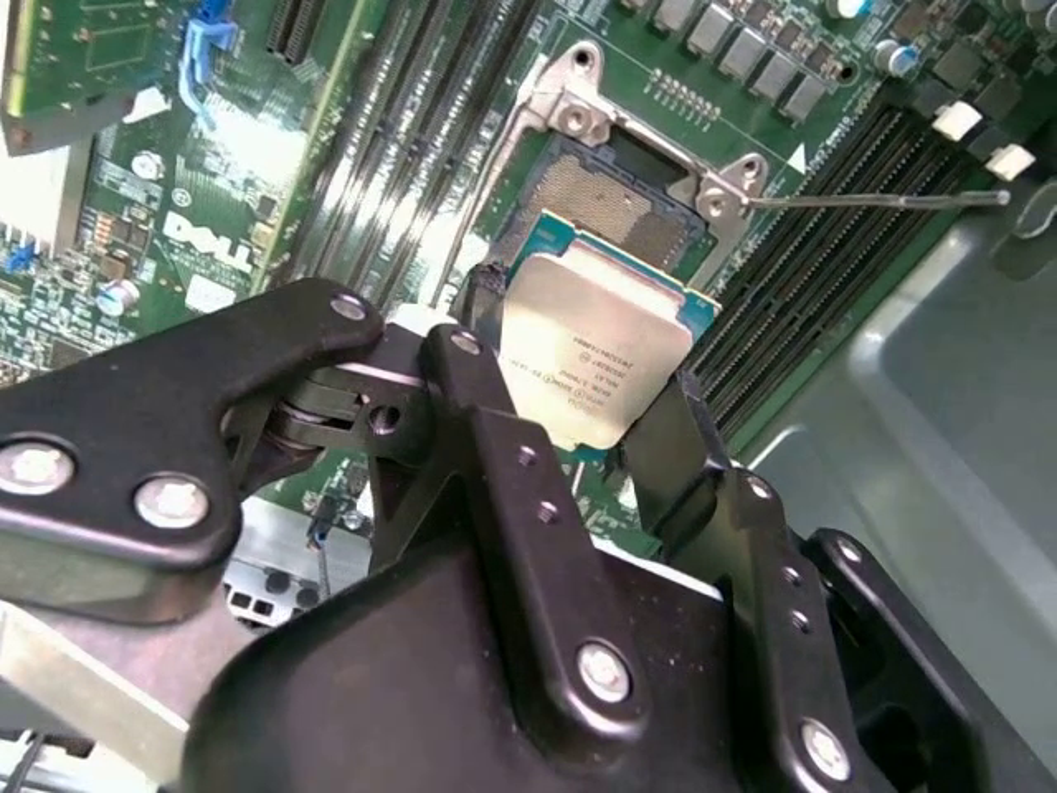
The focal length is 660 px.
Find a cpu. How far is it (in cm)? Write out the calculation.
Location: (598, 351)
Edges: (503, 297), (661, 387)
Size in the image = √((661 - 503)² + (387 - 297)²) = 182 px
Actual size ≈ 4.3 cm
Depth = focal length · actual size / size in the image = 660 · 4.3 / 182 = 15.6 cm
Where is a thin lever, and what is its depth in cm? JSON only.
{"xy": [876, 199], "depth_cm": 14.1}
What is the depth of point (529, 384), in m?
0.152
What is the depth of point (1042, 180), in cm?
17.3
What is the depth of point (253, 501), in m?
0.271
